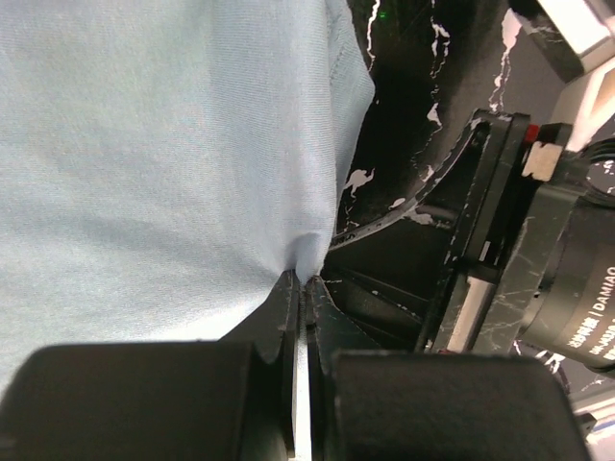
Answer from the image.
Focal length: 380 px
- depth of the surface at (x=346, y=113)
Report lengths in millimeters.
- 161 millimeters
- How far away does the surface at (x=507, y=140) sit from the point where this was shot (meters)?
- 0.108 meters
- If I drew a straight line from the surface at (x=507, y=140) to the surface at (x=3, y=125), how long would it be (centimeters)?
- 16.4 centimeters
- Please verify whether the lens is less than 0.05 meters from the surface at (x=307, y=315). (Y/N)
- N
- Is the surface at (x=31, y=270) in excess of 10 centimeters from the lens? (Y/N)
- Y
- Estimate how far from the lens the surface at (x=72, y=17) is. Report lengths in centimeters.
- 11.9 centimeters
